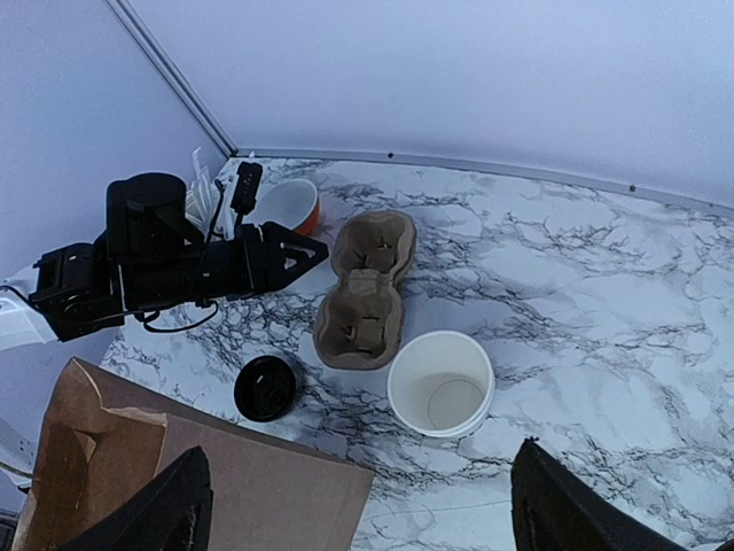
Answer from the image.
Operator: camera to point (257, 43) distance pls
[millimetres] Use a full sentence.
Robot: Looking through the camera, point (257, 43) is about 582 mm away.
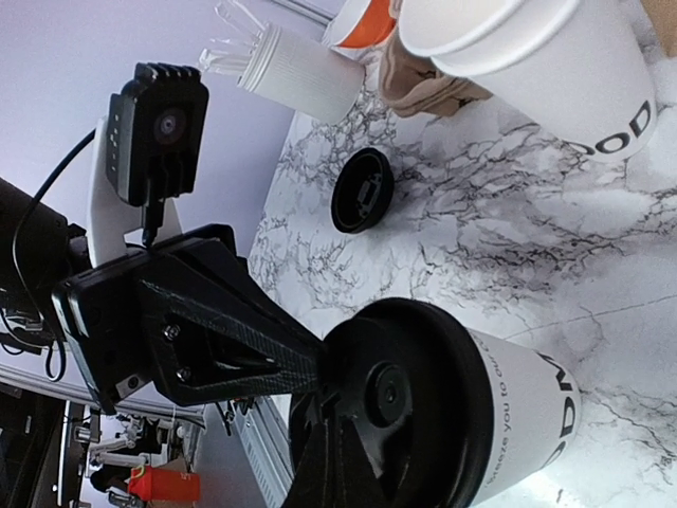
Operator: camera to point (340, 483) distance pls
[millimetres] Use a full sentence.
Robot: Looking through the camera, point (340, 483) is about 65 mm away.
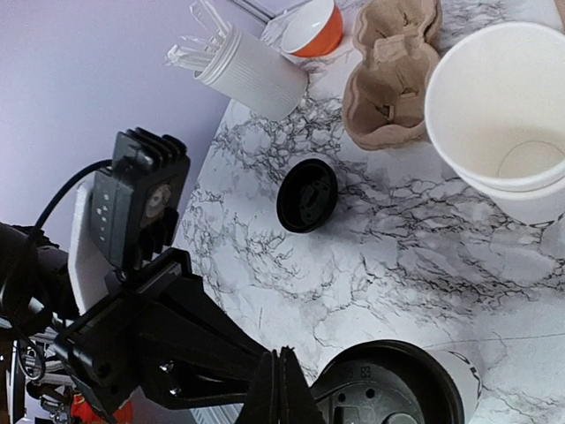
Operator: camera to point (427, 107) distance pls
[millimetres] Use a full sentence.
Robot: Looking through the camera, point (427, 107) is about 133 mm away.
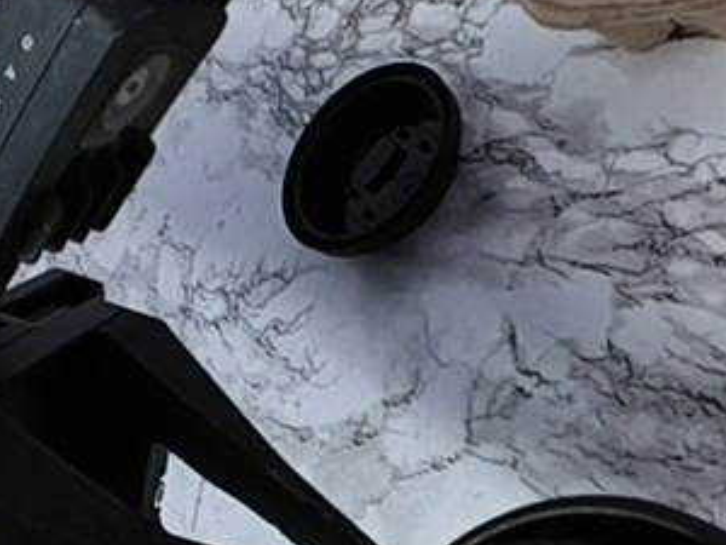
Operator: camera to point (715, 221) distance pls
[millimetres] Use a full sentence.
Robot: Looking through the camera, point (715, 221) is about 248 mm away.
